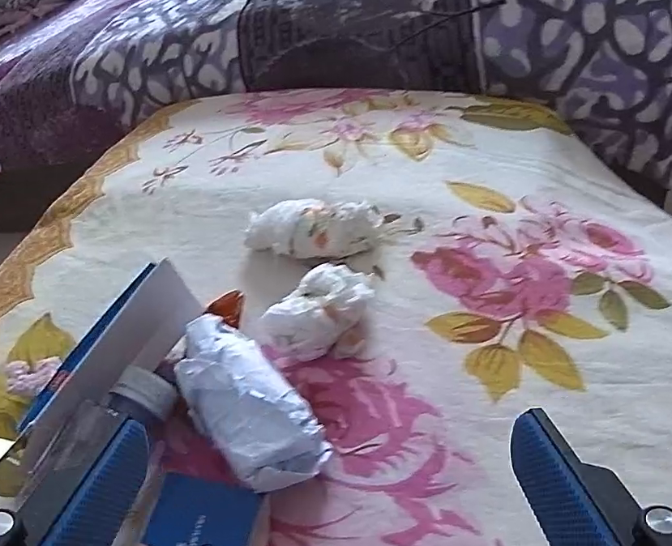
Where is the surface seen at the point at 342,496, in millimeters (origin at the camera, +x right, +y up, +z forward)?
(3, -103, 213)

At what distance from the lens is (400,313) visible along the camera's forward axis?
27.9 centimetres

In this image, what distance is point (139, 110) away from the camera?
616mm

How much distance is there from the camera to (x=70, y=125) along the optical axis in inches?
26.21

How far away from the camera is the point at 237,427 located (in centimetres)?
20.4

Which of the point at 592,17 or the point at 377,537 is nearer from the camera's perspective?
the point at 377,537

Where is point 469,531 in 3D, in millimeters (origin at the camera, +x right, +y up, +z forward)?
(58, -111, 189)

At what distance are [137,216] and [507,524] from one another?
358mm

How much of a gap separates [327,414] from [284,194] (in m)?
0.177

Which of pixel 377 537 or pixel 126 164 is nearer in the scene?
pixel 377 537

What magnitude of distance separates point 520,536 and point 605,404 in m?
0.077

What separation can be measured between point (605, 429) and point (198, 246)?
0.288m

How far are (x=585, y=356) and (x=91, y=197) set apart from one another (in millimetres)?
441

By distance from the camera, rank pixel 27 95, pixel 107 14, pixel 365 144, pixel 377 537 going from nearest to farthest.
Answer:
pixel 377 537 → pixel 365 144 → pixel 27 95 → pixel 107 14

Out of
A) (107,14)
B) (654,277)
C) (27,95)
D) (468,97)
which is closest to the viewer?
(654,277)

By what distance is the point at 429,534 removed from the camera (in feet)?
0.632

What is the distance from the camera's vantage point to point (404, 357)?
10.16 inches

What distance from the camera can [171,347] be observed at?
264 mm

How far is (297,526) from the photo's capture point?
8.13 inches

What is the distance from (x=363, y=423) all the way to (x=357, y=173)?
194 millimetres

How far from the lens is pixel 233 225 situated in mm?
358

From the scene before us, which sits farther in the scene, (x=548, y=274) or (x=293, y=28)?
(x=293, y=28)

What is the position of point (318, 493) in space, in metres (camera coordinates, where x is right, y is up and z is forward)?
(-0.008, -0.103, 0.217)
